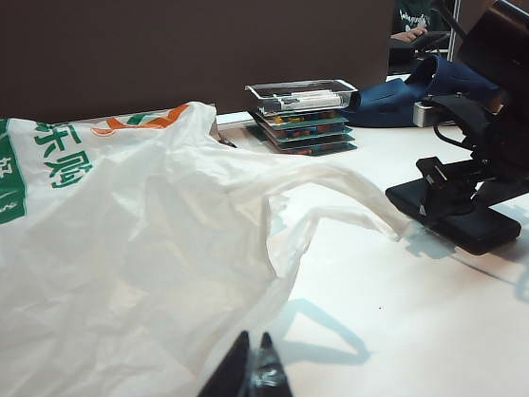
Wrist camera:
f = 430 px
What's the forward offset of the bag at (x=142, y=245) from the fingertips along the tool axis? ~13.9 centimeters.
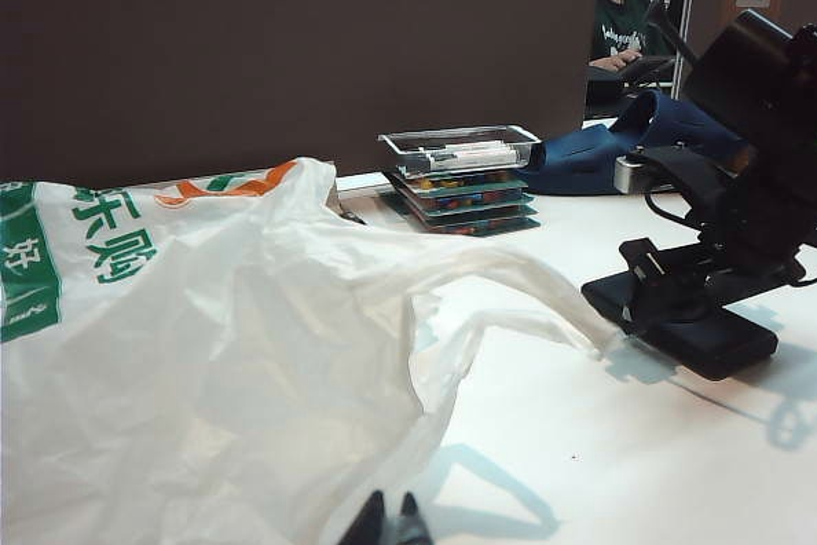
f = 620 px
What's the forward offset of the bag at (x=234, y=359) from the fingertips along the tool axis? ~14.0 centimeters.
